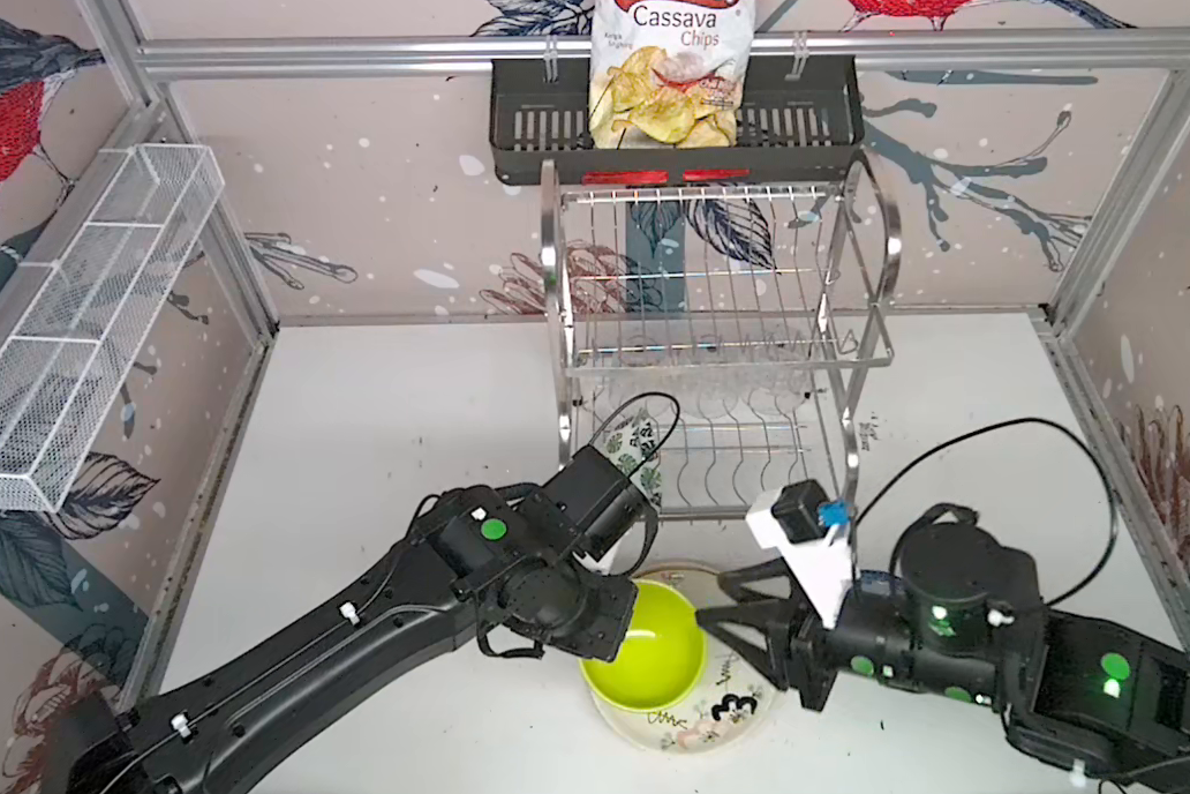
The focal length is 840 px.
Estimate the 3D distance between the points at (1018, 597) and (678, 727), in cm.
46.8
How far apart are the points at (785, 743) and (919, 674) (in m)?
0.37
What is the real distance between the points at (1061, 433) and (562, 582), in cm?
30.9
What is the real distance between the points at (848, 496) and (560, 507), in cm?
45.1
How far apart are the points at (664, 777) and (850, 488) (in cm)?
35.4
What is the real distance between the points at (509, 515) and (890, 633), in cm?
25.6
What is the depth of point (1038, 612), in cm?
49.3
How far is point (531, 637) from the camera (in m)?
0.68
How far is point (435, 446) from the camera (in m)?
1.09
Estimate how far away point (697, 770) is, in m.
0.83
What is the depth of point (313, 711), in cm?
44.6
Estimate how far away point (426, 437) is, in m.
1.11
